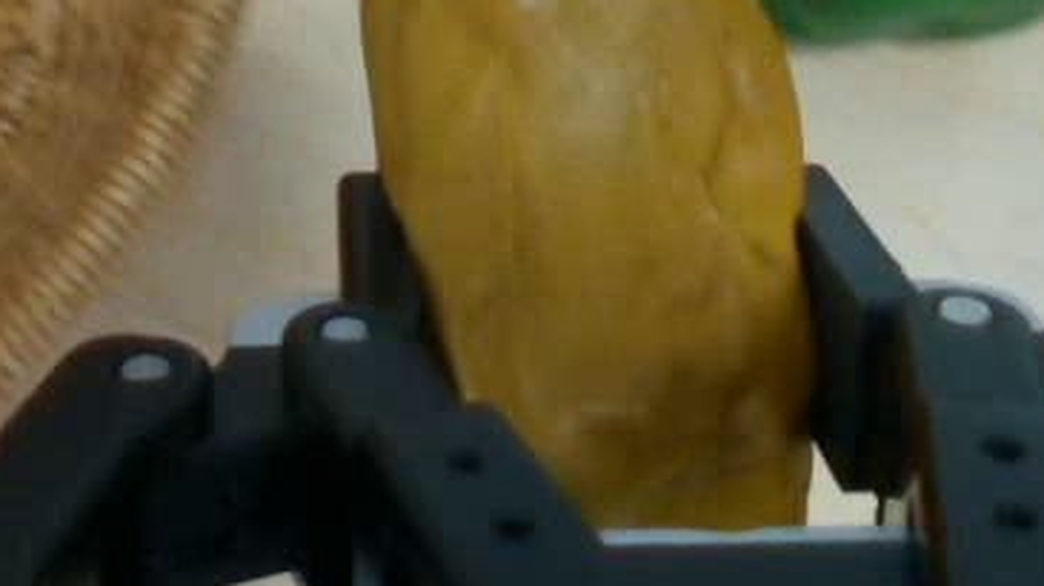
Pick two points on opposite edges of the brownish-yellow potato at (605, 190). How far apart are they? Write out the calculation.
Physical span ≈ 4.2 cm
Edges: (400, 215), (806, 166)
Span in pixels = √((806 - 400)² + (215 - 166)²) = 409 px
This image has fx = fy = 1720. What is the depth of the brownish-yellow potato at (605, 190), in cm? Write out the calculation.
Depth = focal length · physical span / span in pixels = 1720 · 4.2 / 409 = 17.7 cm
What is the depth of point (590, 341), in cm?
16.5
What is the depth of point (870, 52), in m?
0.355
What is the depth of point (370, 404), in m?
0.132
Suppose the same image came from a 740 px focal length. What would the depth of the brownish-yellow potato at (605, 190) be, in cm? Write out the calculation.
Depth = focal length · physical span / span in pixels = 740 · 4.2 / 409 = 7.6 cm
